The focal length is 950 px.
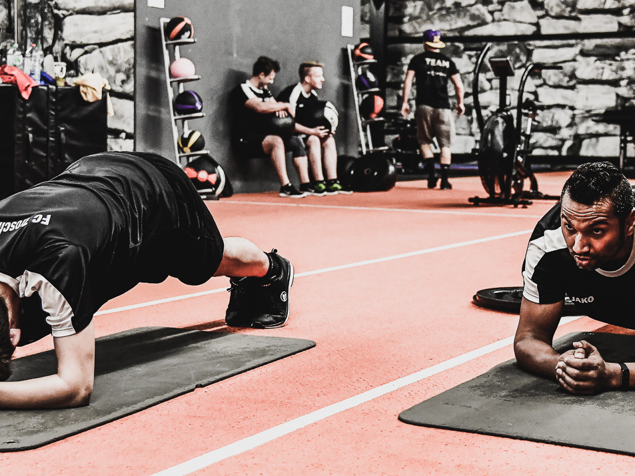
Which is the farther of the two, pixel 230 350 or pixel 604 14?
pixel 604 14

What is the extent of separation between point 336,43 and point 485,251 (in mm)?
6218

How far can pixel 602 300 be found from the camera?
8.70 ft

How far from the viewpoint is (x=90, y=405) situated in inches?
96.5

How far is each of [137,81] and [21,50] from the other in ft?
3.71

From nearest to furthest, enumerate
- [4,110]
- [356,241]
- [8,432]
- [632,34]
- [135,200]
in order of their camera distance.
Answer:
1. [8,432]
2. [135,200]
3. [356,241]
4. [4,110]
5. [632,34]

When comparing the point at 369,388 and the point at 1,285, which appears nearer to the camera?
the point at 1,285

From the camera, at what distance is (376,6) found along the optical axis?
15.5 metres

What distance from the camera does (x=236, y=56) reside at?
9.77m

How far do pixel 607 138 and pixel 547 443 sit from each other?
13.0m

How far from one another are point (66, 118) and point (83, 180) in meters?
5.43

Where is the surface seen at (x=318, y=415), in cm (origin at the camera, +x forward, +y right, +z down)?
(242, 0, 45)

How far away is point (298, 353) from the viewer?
3.09 metres

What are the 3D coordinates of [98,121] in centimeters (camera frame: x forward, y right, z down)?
(806, -185, -99)

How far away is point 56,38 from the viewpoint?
8720 millimetres

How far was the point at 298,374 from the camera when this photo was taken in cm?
283

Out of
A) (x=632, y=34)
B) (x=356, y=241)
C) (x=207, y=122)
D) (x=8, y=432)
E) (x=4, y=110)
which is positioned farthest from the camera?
(x=632, y=34)

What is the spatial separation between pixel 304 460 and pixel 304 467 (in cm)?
4

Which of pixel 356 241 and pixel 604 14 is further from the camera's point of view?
pixel 604 14

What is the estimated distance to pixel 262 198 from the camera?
946cm

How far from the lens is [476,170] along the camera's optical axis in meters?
14.4

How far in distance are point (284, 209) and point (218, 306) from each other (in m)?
4.19

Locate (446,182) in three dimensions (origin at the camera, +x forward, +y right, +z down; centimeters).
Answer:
(1066, 145, -63)
